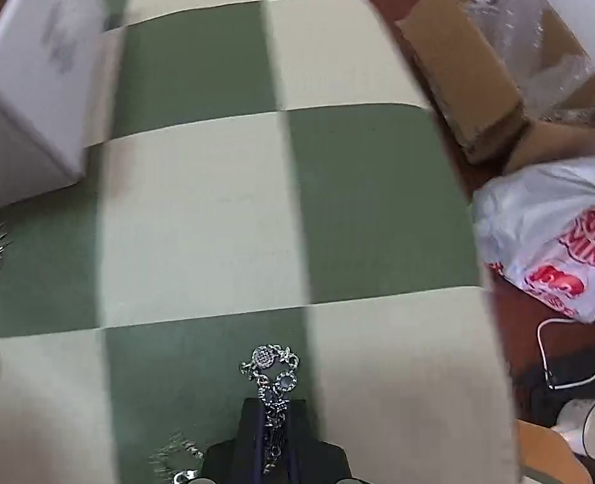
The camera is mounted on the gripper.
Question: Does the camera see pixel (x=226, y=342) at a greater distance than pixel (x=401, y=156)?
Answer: nope

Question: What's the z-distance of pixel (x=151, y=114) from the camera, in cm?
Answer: 16.0

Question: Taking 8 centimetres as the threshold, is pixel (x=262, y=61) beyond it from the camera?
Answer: yep

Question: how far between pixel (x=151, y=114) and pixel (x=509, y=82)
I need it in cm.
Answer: 51.8

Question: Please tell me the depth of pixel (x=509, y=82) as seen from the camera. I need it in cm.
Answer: 47.9

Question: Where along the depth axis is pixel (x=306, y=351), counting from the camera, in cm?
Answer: 13.1

